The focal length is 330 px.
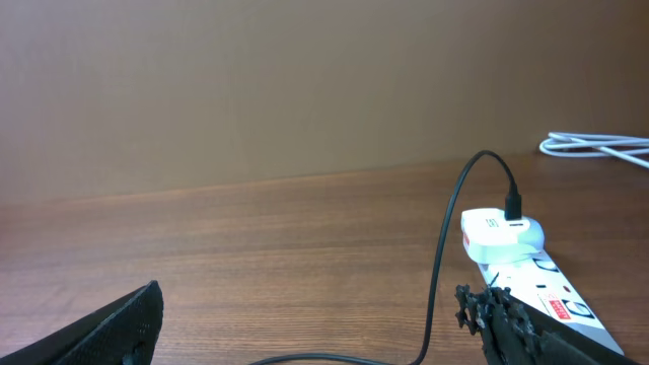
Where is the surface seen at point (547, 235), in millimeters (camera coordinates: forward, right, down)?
(385, 266, 64)

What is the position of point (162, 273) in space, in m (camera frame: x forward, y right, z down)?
(0.430, -0.209, 0.120)

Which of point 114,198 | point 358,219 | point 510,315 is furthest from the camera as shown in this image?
point 114,198

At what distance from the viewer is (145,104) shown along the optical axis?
614mm

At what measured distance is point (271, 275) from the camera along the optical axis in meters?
0.40

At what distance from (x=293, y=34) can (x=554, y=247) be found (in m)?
0.47

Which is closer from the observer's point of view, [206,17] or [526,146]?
[206,17]

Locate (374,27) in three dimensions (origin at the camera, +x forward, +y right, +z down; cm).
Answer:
(52.3, 8.5, -24.6)

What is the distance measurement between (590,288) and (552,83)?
371 mm

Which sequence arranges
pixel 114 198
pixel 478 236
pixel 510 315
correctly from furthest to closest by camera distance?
pixel 114 198 > pixel 478 236 > pixel 510 315

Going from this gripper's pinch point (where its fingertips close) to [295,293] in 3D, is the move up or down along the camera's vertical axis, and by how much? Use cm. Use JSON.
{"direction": "down", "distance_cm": 8.8}

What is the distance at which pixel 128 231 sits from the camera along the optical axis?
1.814 ft

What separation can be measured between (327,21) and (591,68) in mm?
432

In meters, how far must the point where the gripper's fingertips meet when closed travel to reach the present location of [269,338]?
0.25

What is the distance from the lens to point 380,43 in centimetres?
53.2

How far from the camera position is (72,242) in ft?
1.79

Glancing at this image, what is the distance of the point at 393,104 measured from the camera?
0.57 meters

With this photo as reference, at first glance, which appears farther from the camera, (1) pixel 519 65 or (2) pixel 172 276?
(1) pixel 519 65

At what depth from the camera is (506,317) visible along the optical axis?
81 millimetres

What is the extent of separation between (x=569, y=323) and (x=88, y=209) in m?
0.79

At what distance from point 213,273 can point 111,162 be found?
42.6 cm

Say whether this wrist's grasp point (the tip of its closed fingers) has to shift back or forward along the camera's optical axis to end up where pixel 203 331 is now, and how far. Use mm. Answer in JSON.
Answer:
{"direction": "forward", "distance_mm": 238}

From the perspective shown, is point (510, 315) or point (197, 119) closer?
point (510, 315)

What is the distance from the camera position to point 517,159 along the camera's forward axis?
0.57m

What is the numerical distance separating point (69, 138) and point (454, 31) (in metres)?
0.75

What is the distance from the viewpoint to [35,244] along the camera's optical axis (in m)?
0.56

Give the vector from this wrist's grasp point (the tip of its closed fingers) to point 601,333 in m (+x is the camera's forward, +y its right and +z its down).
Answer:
(0.153, 0.213, 0.080)
